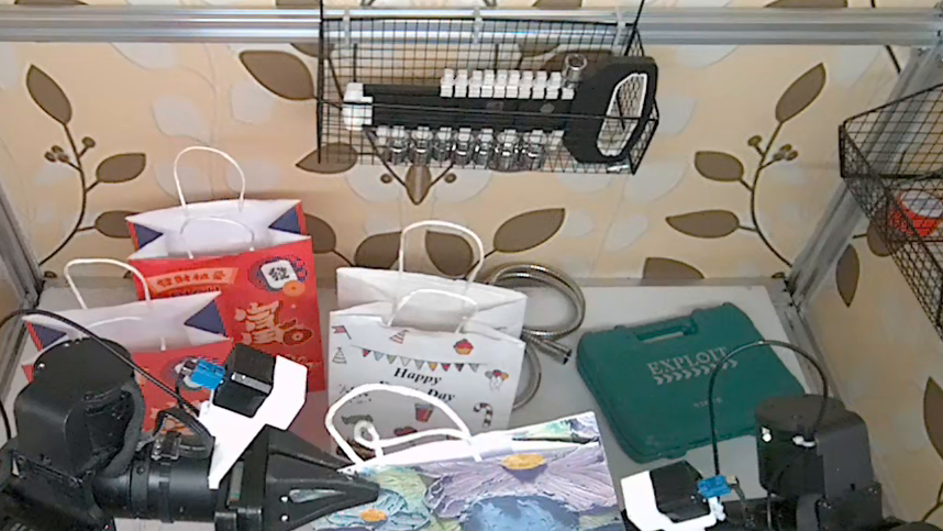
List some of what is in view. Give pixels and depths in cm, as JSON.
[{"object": "black socket set holder", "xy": [494, 118], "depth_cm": 86.3}]
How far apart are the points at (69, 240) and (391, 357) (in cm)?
60.9
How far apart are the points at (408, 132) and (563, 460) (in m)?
0.50
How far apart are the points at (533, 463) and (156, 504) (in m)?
0.24
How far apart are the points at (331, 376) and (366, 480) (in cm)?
39.2
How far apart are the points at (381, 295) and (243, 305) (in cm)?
19.8
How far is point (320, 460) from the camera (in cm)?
52.5
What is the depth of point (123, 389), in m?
0.47
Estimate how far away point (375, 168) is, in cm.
112.0
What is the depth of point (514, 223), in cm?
117.8
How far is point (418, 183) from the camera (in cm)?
113.0
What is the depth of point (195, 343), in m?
0.84
